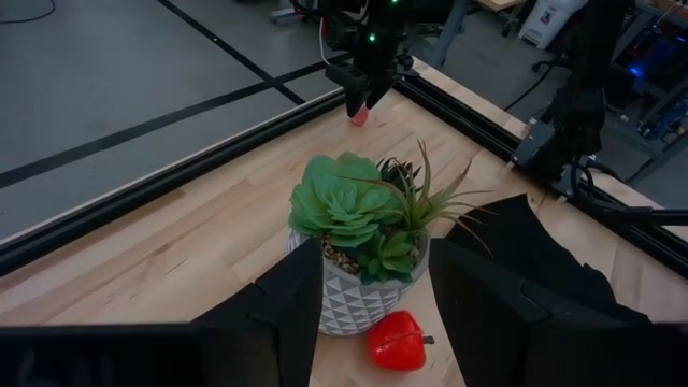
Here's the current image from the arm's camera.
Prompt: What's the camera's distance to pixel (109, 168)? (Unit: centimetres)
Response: 147.6 centimetres

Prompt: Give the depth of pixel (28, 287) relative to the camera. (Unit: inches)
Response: 13.0 inches

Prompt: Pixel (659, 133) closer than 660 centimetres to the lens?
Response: yes

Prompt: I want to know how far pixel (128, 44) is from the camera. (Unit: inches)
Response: 80.9 inches

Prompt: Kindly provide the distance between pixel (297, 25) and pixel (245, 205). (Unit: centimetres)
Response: 272.1 centimetres

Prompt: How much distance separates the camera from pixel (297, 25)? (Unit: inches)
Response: 109.5 inches

